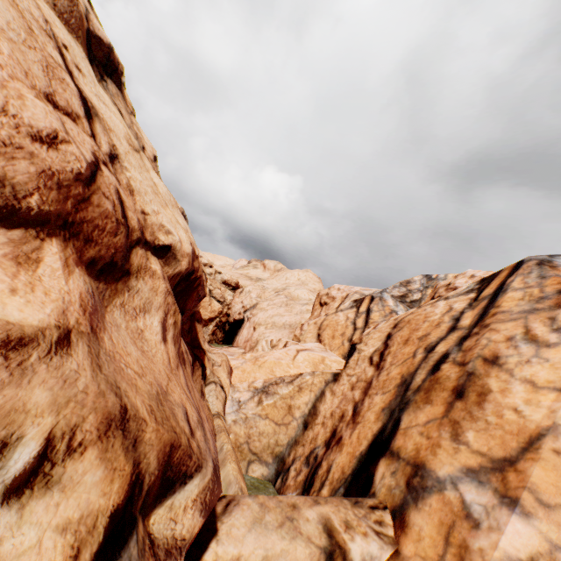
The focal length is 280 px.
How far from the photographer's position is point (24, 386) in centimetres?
227

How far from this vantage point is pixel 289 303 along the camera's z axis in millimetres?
34875

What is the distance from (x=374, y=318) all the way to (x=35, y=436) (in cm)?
2138

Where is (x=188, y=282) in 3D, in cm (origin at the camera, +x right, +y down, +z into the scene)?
(-292, 7, 893)

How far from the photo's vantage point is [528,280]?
8.08 meters

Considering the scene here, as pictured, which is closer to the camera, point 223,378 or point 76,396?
point 76,396

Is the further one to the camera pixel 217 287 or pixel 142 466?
pixel 217 287

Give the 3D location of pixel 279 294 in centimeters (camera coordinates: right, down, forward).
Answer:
(-17, 180, 3706)

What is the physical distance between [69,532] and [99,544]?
435 mm

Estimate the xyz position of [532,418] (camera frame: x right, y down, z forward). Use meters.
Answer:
(4.70, 2.58, 5.23)

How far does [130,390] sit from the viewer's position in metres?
3.36

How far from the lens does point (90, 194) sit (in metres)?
3.73

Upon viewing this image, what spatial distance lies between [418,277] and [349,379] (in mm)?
14701

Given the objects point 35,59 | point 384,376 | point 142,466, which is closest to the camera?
point 142,466

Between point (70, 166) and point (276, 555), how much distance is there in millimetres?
7231

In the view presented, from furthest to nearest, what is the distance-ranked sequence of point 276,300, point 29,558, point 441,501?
1. point 276,300
2. point 441,501
3. point 29,558

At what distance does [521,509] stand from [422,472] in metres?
1.92

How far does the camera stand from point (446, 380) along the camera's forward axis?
296 inches

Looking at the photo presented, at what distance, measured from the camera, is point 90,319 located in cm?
329

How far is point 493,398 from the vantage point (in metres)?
6.07

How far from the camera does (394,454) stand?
711 centimetres

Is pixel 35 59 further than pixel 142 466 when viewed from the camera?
Yes

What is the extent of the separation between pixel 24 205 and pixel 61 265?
658 mm
